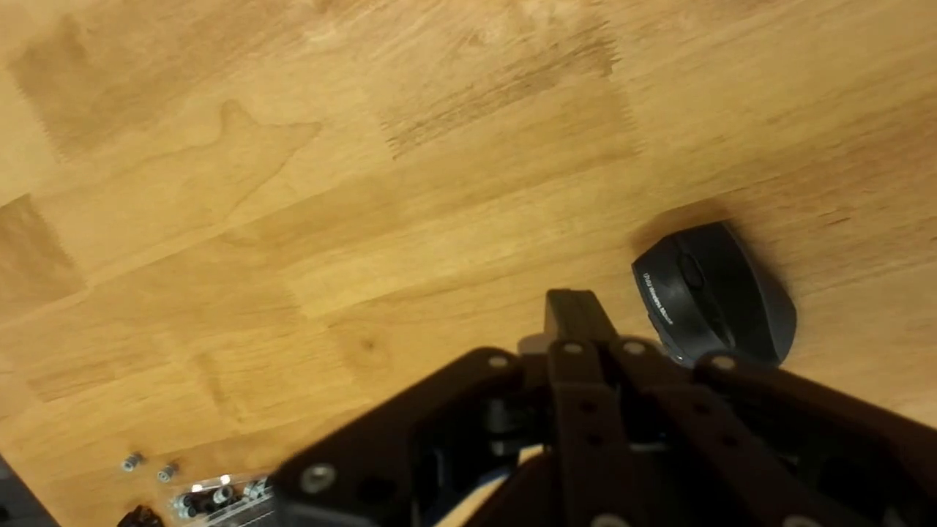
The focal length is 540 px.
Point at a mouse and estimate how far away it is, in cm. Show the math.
Position in the image: (714, 293)
Edge pixels: (659, 334), (772, 274)
Size in the image = sqrt((772 - 659)**2 + (334 - 274)**2) = 128 px
Physical size ~ 6.7 cm
Distance from the camera = focal length * physical size / size in the image = 540 * 6.7 / 128 = 28.3 cm
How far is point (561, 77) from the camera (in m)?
0.285
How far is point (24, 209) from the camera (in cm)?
39.2
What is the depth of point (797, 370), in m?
0.323
